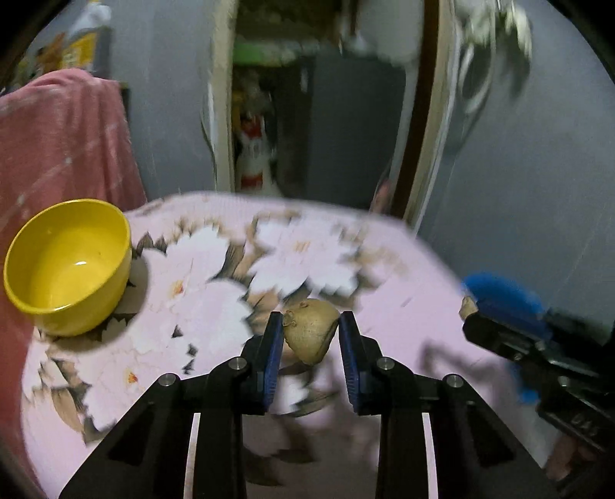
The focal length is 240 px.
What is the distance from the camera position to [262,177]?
1486 mm

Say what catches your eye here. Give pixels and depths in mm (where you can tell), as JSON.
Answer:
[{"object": "pink floral tablecloth", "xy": [384, 268], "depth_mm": 228}, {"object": "pink-red cloth", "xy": [57, 146]}, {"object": "yellow bowl", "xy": [69, 264]}, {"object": "crumpled brown scrap", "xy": [309, 334], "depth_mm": 109}, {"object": "open doorway", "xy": [315, 114], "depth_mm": 843}]

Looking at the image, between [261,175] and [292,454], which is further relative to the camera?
[261,175]

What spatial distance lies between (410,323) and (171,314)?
0.663ft

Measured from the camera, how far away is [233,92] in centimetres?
110.9

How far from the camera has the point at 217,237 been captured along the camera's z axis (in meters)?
0.217

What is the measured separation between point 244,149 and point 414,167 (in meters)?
1.025

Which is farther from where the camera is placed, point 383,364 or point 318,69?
point 318,69

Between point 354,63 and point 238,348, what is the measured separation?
1089 millimetres

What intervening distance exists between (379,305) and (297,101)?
3.495 feet

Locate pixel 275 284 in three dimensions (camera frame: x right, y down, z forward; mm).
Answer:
(-28, 22, 199)

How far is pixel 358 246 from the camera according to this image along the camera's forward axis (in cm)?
24.1

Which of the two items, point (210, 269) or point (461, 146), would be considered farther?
point (461, 146)

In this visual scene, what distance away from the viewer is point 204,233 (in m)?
0.218

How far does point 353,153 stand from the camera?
3.353ft

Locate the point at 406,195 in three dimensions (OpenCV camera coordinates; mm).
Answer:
(401, -259, 885)

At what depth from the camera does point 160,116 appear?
402 millimetres

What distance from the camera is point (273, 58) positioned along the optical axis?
4.013 feet
